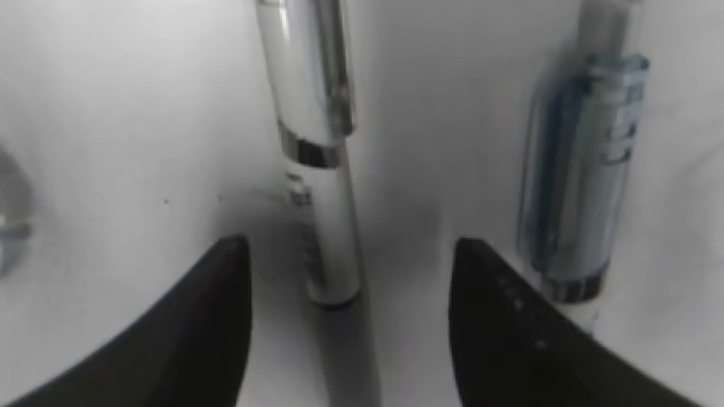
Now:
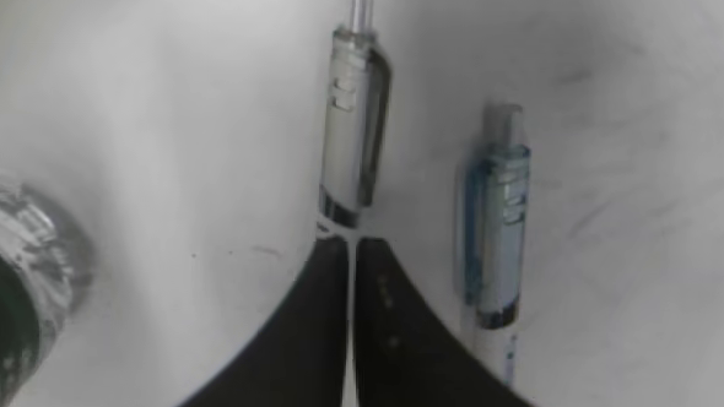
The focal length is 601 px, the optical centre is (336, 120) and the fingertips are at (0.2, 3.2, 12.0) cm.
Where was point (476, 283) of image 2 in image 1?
[549, 244]
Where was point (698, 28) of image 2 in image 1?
out of view
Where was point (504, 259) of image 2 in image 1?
[597, 212]
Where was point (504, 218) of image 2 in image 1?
[604, 156]
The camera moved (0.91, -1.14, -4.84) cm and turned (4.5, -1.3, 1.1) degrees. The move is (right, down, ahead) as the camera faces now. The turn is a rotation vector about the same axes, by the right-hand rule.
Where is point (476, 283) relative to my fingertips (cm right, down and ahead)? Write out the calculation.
Same point in image 1: (549, 244)
Lens distortion: small
With the camera's turn undone = (549, 244) rotated by (-4.5, 1.3, -1.1) degrees = (572, 291)
Parallax in x = 572 − 476 = 96 px
Pixels from centre = 572 − 336 = 236 px
Depth = (focal length × move right − pixels from centre × move ahead) ÷ parallax = (601 × 0.91 − 236 × (-4.84)) ÷ 96 = (546.91 − (-1142.24)) ÷ 96 = 1689.15 ÷ 96 = 17.6 cm
Right of the camera = (x − centre x) × depth ÷ focal length = (476 − 336) × 17.6 ÷ 601 = 4.1 cm
Down from the camera = (y − centre y) × depth ÷ focal length = (283 − 120) × 17.6 ÷ 601 = 4.8 cm
Offset = (right, down, depth) − fingertips = (4.1, 4.8, 17.6) − (0.2, 3.2, 12.0) = (3.9, 1.6, 5.6) cm
Between the fingers? no
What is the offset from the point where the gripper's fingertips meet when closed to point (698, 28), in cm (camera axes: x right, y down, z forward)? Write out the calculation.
Same point in image 1: out of view, so can't triangulate
Estimated depth ≈ 15.4 cm
Right of the camera = (x − centre x) × depth ÷ focal length = (698 − 336) × 15.4 ÷ 601 = 9.3 cm
Down from the camera = (y − centre y) × depth ÷ focal length = (28 − 120) × 15.4 ÷ 601 = -2.4 cm
Offset = (right, down, depth) − fingertips = (9.3, -2.4, 15.4) − (0.2, 3.2, 12.0) = (9.1, -5.6, 3.4) cm
Between the fingers? no
